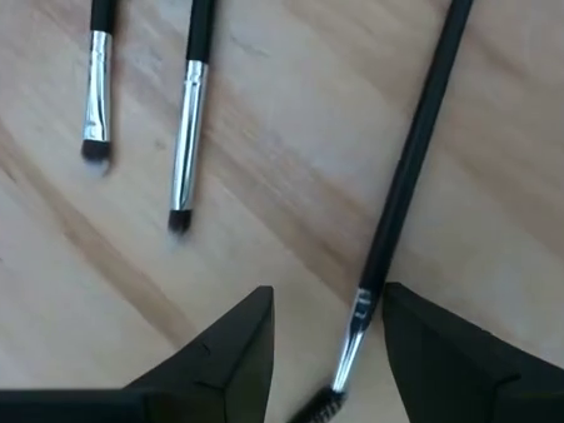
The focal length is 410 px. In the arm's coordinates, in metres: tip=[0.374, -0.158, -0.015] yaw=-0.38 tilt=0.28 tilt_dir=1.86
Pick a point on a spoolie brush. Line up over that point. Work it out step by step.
Spoolie brush: pixel (324, 406)
Spot straight below the gripper: (322, 300)
Offset right in the picture ≈ 0.001 m
Offset up in the picture ≈ -0.027 m
Picture right, in the arm's axes = (cos(yaw), sin(yaw)) = (cos(-0.38), sin(-0.38)) = (0.929, -0.371)
Picture up, in the arm's axes = (-sin(yaw), cos(yaw)) = (0.371, 0.929)
Move = offset right × picture right + offset up × picture up = 0.001 × (0.929, -0.371) + (-0.027) × (0.371, 0.929) = (-0.009, -0.025) m
Goal = tip + move = (0.374, -0.158) + (-0.009, -0.025) = (0.365, -0.183) m
Distance to move = √((-0.009)² + (-0.025)²) = 0.027 m
Lined up before the move (within 0.02 m)? 0.027 ≥ 0.02, so no
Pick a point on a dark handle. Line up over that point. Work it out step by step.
Dark handle: pixel (422, 129)
Spot straight below the gripper: (322, 300)
Offset right in the picture ≈ 0.023 m
Offset up in the picture ≈ 0.043 m
Picture right, in the arm's axes = (cos(yaw), sin(yaw)) = (cos(-0.38), sin(-0.38)) = (0.929, -0.371)
Picture up, in the arm's axes = (-sin(yaw), cos(yaw)) = (0.371, 0.929)
Move = offset right × picture right + offset up × picture up = 0.023 × (0.929, -0.371) + 0.043 × (0.371, 0.929) = (0.037, 0.031) m
Goal = tip + move = (0.374, -0.158) + (0.037, 0.031) = (0.411, -0.127) m
Distance to move = √(0.037² + 0.031²) = 0.048 m
Lined up before the move (within 0.02 m)? 0.048 ≥ 0.02, so no
